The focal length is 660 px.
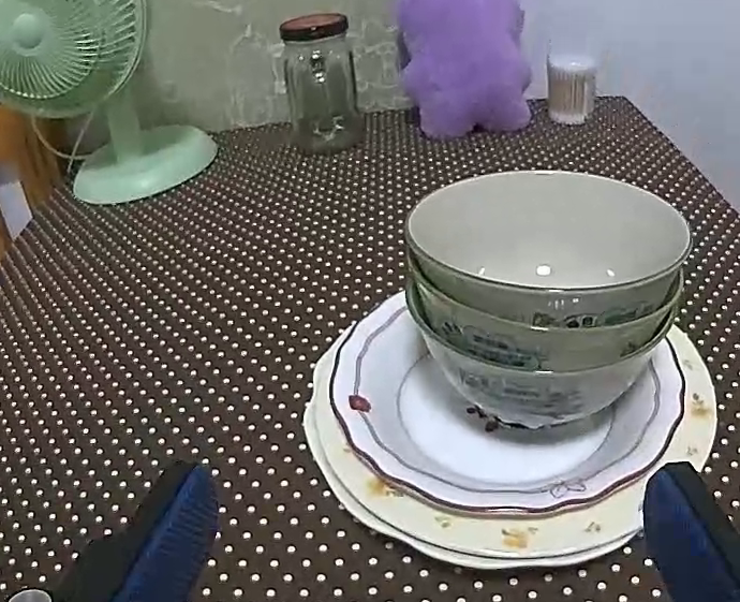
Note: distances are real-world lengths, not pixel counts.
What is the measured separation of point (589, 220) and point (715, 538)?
0.252m

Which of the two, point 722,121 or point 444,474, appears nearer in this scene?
point 444,474

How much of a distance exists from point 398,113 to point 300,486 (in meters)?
0.537

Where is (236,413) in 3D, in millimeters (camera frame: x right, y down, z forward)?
(-82, 68, 393)

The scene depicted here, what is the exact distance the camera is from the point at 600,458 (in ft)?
0.945

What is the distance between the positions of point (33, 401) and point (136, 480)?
12.4 cm

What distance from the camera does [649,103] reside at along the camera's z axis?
78.9 centimetres

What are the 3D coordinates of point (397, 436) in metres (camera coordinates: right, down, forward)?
(0.013, 0.065, 0.314)

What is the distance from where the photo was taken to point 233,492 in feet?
1.127

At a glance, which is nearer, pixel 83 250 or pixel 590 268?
pixel 590 268

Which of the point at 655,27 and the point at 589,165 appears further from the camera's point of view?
the point at 655,27

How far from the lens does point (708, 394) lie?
0.302 meters

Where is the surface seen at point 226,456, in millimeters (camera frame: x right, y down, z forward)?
(-82, 88, 365)

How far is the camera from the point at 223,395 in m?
0.406

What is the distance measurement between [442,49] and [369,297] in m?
0.322

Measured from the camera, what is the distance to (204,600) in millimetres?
290

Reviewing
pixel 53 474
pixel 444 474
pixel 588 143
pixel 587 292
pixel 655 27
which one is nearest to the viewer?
pixel 587 292

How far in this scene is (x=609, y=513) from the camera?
0.832 feet

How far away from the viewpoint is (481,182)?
1.062 ft

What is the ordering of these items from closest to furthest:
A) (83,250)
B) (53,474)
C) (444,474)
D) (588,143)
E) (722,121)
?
(444,474), (53,474), (83,250), (588,143), (722,121)

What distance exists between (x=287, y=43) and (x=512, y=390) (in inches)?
19.32

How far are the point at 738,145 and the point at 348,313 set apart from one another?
68.9 centimetres

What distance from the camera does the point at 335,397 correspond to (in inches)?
12.49
